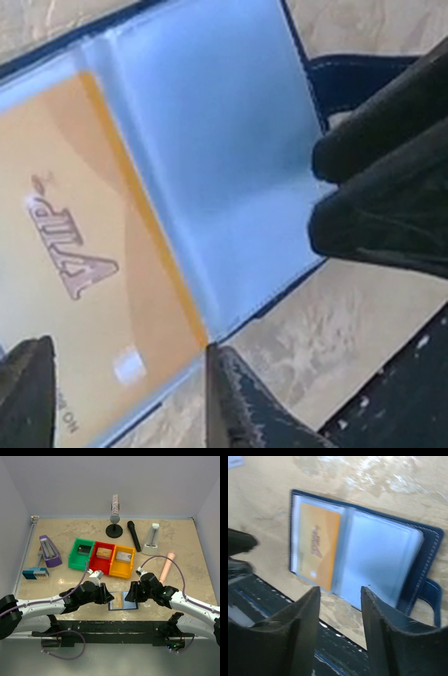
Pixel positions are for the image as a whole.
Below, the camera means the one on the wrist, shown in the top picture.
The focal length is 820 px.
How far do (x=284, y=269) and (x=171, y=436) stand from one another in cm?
6.2

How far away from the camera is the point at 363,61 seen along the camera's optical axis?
0.906 ft

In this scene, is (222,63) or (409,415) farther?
(409,415)

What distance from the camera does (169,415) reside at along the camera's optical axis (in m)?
0.24

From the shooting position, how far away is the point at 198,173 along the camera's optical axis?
22.9 cm

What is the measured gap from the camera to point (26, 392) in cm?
11.4

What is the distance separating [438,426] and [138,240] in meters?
0.18

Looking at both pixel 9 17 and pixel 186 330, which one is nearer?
pixel 9 17

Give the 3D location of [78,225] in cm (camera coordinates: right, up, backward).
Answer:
(-3.7, -0.1, -20.2)

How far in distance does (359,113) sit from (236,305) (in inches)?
2.62

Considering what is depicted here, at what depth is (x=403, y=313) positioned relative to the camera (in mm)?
323

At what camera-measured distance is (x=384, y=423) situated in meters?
0.31

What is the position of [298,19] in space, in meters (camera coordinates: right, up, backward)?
(0.025, 0.069, -0.277)

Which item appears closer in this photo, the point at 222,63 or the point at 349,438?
the point at 222,63

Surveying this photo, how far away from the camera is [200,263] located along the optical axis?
23.0 cm

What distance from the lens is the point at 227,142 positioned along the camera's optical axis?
0.776 ft
